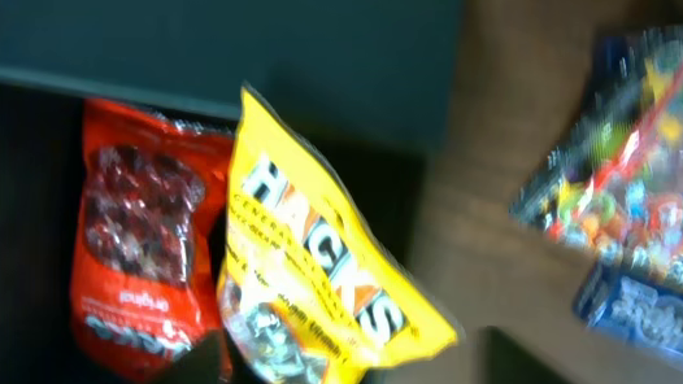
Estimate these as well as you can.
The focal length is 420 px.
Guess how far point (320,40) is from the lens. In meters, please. Roughly 0.181 meters
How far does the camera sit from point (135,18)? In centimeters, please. Roughly 18.0 centimeters
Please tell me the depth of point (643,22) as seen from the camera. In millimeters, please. Roughly 230 millimeters
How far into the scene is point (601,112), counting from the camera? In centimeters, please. Roughly 22.4 centimeters
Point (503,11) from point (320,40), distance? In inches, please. Roughly 4.6 inches
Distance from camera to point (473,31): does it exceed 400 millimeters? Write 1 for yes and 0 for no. 0
